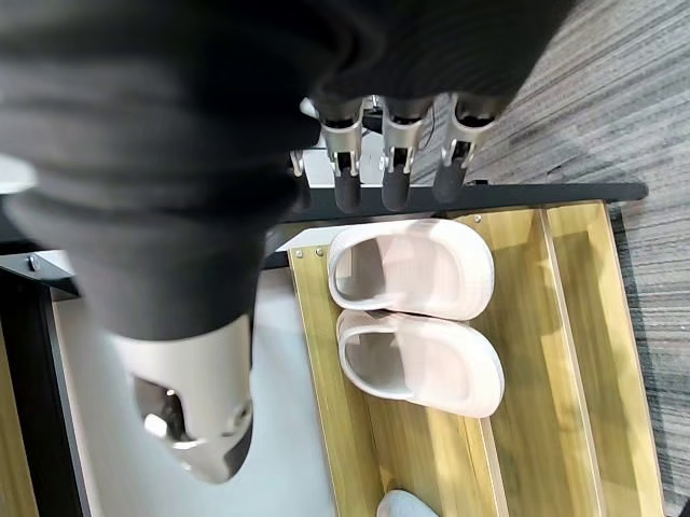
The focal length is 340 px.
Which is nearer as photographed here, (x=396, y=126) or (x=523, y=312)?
(x=396, y=126)

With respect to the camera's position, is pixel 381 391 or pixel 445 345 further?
pixel 381 391

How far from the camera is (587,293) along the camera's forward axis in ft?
1.613

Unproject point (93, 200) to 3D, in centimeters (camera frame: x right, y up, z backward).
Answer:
(-2.9, 0.9, -4.1)

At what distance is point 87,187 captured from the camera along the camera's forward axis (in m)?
0.041

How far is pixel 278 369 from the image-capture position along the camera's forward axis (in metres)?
0.477

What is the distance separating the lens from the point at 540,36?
60mm

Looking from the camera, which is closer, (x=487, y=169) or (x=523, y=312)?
(x=523, y=312)

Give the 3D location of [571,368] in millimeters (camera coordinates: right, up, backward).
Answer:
(284, -114, -397)

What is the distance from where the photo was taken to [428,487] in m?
0.378

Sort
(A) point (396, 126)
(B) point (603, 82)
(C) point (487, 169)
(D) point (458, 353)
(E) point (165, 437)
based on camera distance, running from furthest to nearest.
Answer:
(C) point (487, 169), (B) point (603, 82), (D) point (458, 353), (A) point (396, 126), (E) point (165, 437)

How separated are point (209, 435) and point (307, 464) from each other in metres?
0.474

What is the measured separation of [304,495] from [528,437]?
1.008 ft

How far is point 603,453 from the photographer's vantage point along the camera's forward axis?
48.6 cm

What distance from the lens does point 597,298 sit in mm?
490

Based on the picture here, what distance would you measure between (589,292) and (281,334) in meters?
0.450

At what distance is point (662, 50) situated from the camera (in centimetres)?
43.9

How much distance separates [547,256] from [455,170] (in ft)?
1.082

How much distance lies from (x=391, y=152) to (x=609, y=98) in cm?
56.5

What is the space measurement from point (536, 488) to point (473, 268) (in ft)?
1.129

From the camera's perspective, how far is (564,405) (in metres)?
0.397

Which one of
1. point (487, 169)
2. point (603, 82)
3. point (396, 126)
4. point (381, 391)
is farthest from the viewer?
point (487, 169)

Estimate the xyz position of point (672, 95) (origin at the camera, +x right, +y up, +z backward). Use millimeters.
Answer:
(456, 237, -439)
